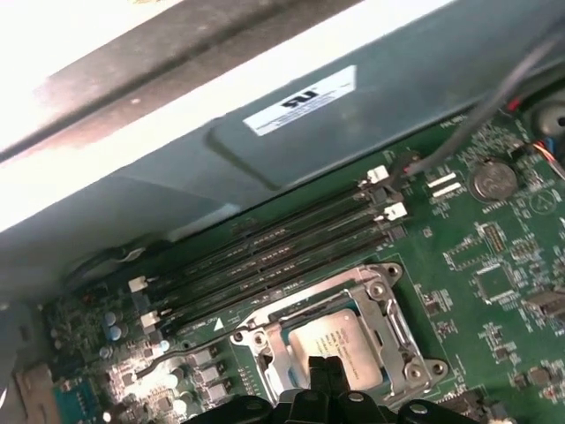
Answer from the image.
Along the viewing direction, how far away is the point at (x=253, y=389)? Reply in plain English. The camera is 19.4 centimeters from the point at (x=253, y=389).
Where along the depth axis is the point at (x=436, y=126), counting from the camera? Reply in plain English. The camera is 17.6 centimeters from the point at (x=436, y=126).
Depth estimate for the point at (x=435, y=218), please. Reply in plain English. I'd estimate 18.1 centimeters.
